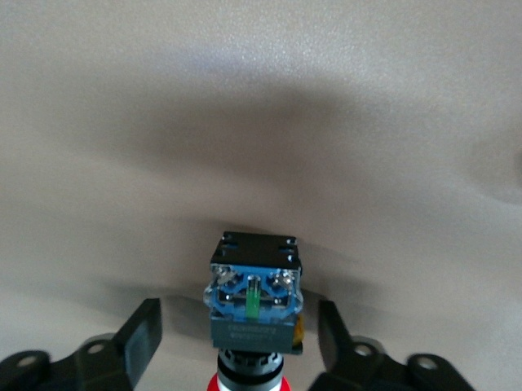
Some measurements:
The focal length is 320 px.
teleop check: sideways distance from claw to the red button at (254, 305) in m? Reply in plain English.
=> Compared with the fingertips, the red button at (254, 305) sits off to the side by 0.007 m right.
